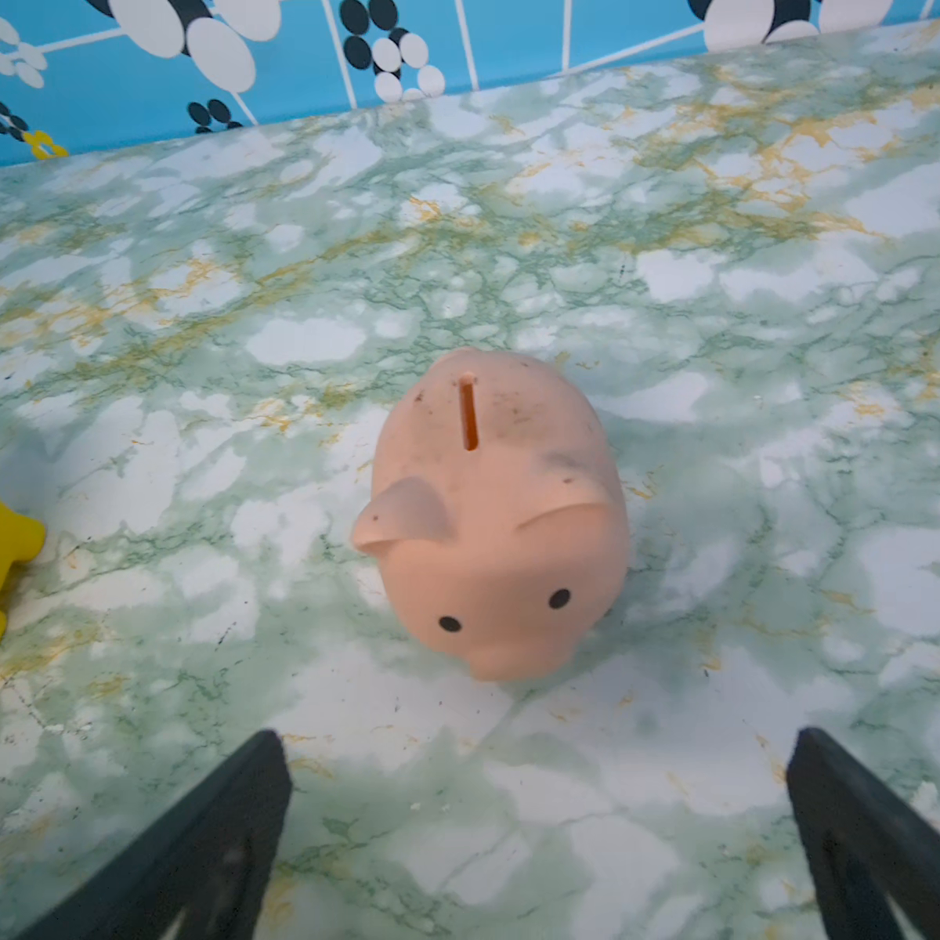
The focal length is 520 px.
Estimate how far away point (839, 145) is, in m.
0.36
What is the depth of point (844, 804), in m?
0.07
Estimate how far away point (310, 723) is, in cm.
23.7
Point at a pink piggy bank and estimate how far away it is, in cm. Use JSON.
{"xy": [499, 521], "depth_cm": 16.1}
